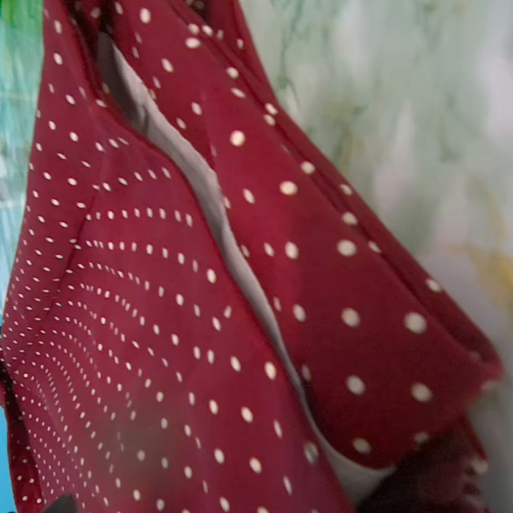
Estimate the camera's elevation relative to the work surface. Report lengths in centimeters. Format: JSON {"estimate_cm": 9.6}
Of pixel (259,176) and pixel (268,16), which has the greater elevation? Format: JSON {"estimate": "pixel (259,176)"}
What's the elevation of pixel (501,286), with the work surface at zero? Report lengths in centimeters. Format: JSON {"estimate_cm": 0.0}
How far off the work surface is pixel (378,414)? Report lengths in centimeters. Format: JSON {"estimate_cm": 2.3}
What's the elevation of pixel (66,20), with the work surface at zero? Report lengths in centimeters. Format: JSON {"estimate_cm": 4.1}
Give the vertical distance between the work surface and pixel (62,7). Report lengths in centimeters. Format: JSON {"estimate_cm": 4.2}
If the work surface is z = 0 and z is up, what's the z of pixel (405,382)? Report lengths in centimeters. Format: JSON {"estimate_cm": 2.2}
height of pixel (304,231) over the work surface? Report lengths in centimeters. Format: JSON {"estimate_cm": 2.9}
